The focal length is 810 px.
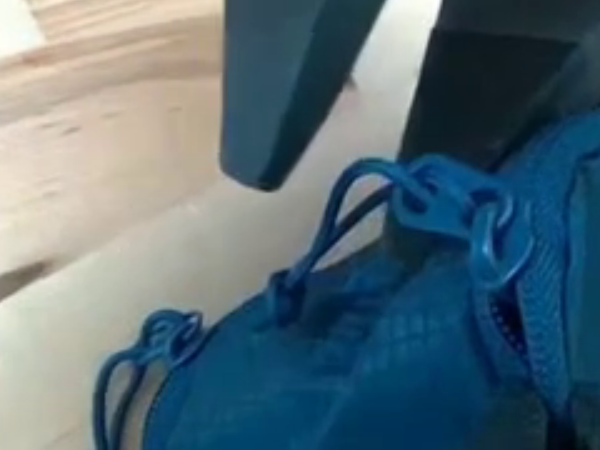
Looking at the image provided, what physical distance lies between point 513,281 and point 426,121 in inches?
2.21

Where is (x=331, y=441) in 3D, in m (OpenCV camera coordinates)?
(0.005, 0.031, 0.117)

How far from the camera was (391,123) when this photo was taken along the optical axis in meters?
0.241

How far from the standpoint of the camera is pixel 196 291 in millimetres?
207

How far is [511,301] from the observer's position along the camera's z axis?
9.9 cm

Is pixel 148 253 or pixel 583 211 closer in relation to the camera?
pixel 583 211

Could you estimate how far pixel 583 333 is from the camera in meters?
0.106

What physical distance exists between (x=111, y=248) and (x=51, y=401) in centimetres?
3.5

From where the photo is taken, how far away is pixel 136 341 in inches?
7.78

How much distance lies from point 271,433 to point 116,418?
0.066 m

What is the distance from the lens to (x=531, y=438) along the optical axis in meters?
0.080

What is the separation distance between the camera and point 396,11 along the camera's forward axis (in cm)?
24.5

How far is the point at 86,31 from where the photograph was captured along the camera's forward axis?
7.80 inches

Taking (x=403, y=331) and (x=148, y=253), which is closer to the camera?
(x=403, y=331)

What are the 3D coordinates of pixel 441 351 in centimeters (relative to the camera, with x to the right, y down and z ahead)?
(1.9, 1.7, 10.5)

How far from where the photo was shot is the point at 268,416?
13.9 centimetres

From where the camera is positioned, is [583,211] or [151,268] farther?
[151,268]

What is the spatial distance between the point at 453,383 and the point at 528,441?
0.025 meters

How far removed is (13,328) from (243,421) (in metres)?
0.065

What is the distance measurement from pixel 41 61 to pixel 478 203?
0.120 meters

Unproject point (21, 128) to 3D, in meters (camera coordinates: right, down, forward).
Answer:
(-0.057, -0.020, 0.189)
